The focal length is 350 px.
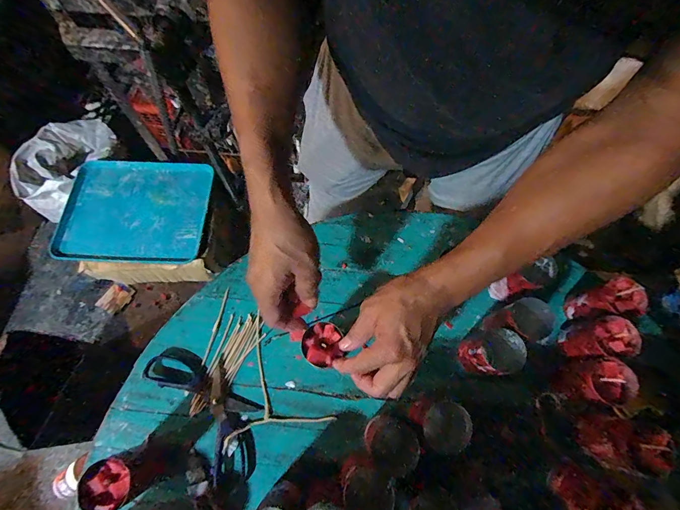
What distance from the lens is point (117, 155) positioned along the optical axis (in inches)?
48.38

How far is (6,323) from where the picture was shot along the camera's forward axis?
125.4cm

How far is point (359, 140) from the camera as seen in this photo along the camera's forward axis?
1.714 feet

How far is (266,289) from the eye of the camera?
0.341 metres

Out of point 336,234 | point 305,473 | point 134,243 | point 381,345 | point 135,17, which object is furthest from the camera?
point 134,243

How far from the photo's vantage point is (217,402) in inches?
18.42

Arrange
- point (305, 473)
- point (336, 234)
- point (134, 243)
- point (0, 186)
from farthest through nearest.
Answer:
point (0, 186), point (134, 243), point (336, 234), point (305, 473)

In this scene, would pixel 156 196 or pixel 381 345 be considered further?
pixel 156 196

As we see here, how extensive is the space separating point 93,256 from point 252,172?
96.9cm

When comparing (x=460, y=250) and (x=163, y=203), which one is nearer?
(x=460, y=250)

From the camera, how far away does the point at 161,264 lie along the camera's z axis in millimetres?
1048

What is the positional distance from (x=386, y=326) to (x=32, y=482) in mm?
1402

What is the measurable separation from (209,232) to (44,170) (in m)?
0.711

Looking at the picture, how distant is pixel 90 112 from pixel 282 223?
165.2 cm

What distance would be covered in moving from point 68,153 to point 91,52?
2.301 feet

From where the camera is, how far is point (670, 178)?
296 millimetres

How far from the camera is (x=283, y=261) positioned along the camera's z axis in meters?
0.336

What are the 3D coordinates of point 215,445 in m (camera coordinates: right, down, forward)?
(-0.160, 0.244, 0.447)

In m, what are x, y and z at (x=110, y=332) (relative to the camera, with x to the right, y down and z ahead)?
(-0.811, 0.275, 1.226)

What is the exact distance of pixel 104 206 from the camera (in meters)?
1.122

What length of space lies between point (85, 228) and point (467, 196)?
44.86 inches

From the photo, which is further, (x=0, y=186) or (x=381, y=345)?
(x=0, y=186)

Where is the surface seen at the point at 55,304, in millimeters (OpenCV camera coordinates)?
(-1046, 181, 1277)
